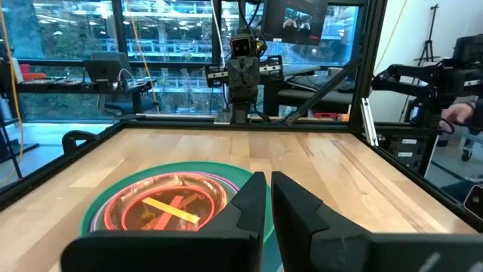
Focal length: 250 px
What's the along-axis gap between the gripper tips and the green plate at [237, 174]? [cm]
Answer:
approximately 28.7 cm
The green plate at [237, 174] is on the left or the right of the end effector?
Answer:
left
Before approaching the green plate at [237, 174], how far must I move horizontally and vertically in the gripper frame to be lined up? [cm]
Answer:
left 2.2 cm, down 15.2 cm
